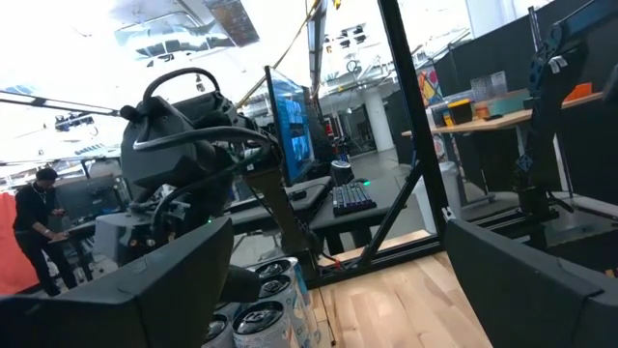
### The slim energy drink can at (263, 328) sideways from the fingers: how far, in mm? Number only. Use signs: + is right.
-57

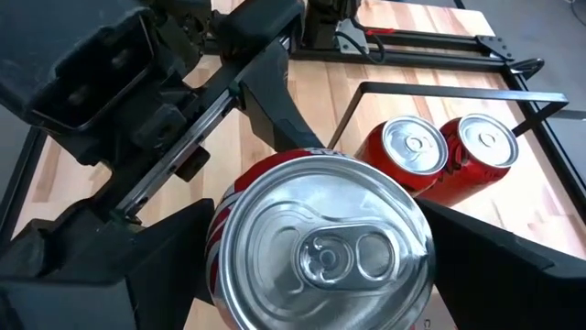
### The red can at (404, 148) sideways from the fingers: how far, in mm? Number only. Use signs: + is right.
+74

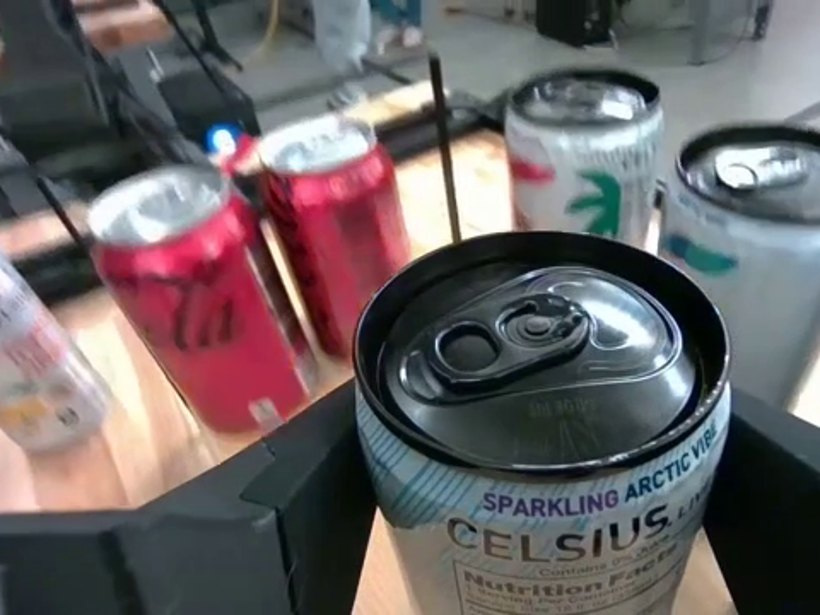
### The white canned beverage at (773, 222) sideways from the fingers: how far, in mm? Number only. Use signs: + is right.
+59

